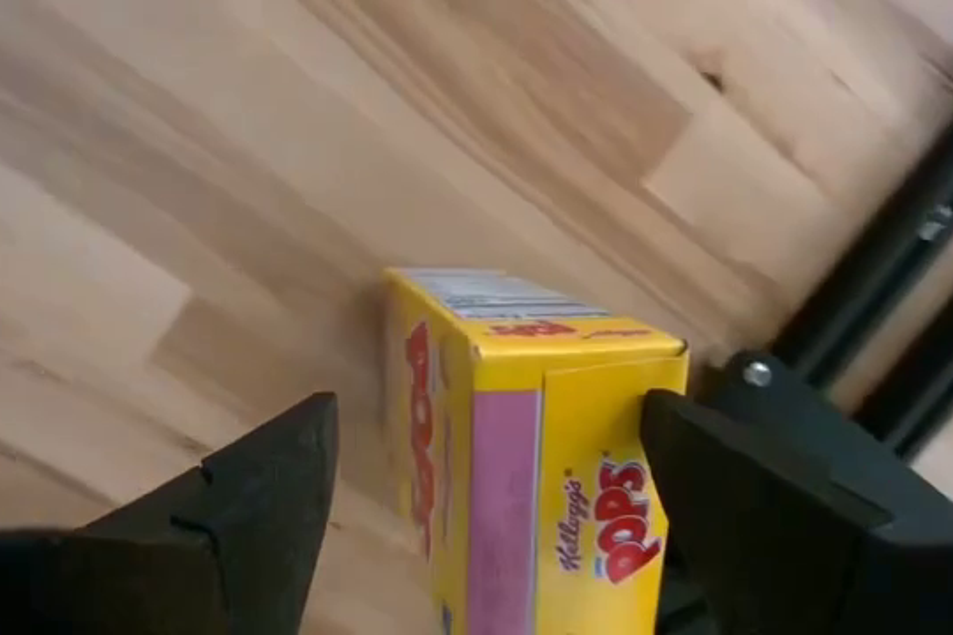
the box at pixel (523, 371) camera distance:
10.5 cm
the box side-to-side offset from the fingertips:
right: 0.3 cm
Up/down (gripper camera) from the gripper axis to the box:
up
